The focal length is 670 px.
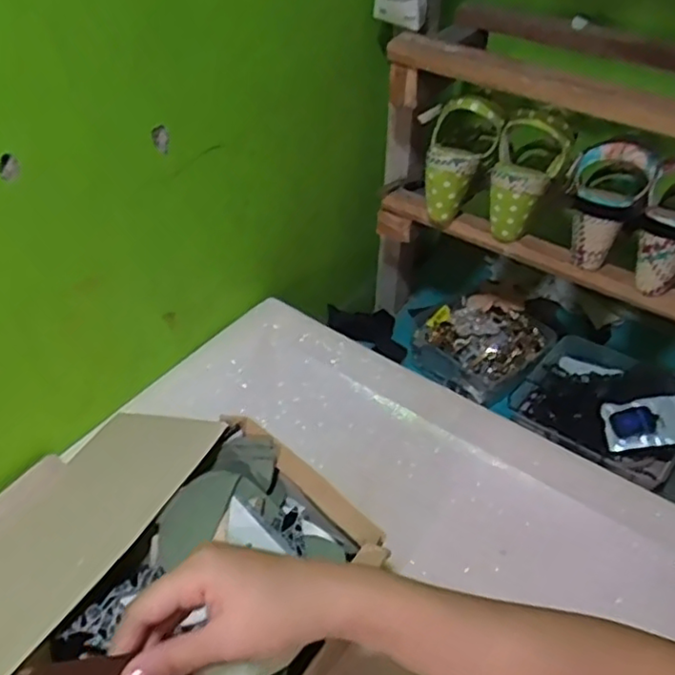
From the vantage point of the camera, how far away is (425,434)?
28.22 inches

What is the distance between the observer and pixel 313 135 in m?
0.896

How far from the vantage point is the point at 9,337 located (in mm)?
570

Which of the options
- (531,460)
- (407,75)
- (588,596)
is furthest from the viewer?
(407,75)

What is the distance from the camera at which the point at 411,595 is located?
36.3 cm

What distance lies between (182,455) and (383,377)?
0.263 meters

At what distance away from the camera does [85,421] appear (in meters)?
0.696

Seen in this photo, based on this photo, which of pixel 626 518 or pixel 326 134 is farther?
pixel 326 134

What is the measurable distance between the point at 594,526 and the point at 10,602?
20.13 inches

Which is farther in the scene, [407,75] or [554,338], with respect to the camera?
[554,338]

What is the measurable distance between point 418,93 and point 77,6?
1.259 feet

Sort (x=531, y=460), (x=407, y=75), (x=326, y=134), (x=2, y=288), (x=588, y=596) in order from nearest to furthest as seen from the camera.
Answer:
(x=2, y=288), (x=588, y=596), (x=531, y=460), (x=407, y=75), (x=326, y=134)

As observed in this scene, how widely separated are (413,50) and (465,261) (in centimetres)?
47.4

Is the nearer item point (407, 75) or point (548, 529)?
point (548, 529)

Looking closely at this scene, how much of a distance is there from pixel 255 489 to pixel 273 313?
0.990 feet

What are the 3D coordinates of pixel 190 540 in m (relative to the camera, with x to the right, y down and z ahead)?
(-0.117, 0.161, 0.536)

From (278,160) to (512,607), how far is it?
0.667 meters

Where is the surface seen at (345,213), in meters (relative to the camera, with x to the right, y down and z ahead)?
(0.012, -0.181, 0.982)

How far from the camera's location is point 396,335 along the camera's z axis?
1007mm

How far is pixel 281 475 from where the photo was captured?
57.9 cm

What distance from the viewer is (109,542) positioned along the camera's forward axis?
534 mm

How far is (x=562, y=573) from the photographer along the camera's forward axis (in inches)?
24.28

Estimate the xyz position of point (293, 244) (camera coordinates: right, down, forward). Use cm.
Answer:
(-6.3, -13.1, 94.9)
